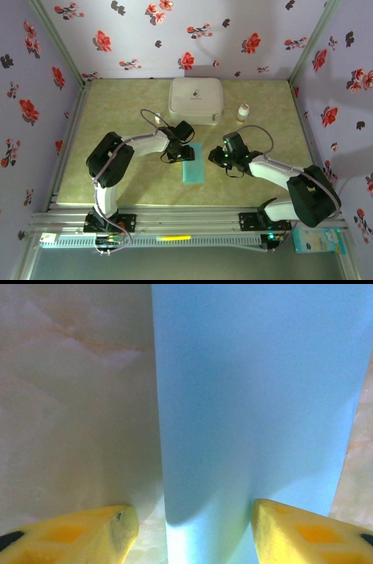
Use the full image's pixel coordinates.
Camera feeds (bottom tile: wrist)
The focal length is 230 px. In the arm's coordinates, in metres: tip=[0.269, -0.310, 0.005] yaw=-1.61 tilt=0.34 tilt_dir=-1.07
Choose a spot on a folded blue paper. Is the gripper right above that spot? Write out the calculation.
Folded blue paper: at (250, 389)
Going straight down, the gripper lands at: (188, 495)
Gap right in the picture ~ 0.021 m
Gap up in the picture ~ 0.044 m
Picture right, in the arm's axes = (cos(yaw), sin(yaw)) = (cos(-1.61), sin(-1.61)) = (-0.039, -0.999)
Picture up, in the arm's axes = (-sin(yaw), cos(yaw)) = (0.999, -0.039)
Move = gap right * picture right + gap up * picture up = 0.021 * (-0.039, -0.999) + 0.044 * (0.999, -0.039) = (0.043, -0.023) m
New position = tip + move = (0.269, -0.310) + (0.043, -0.023) = (0.312, -0.333) m
Distance to move = sqrt(0.043**2 + (-0.023)**2) = 0.049 m
Lined up (within 0.02 m)? 0.049 >= 0.02, so no
